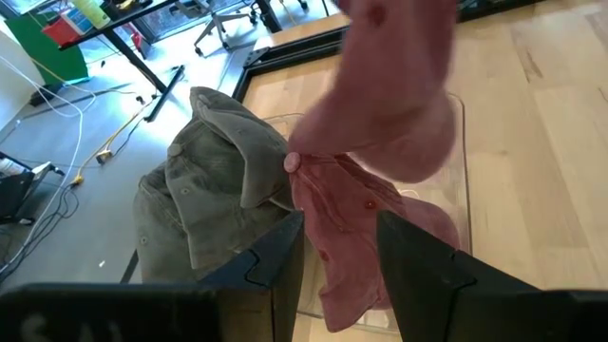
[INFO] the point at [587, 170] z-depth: 0.34 metres
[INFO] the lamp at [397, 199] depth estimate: not in view
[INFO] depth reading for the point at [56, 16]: 2.09 metres
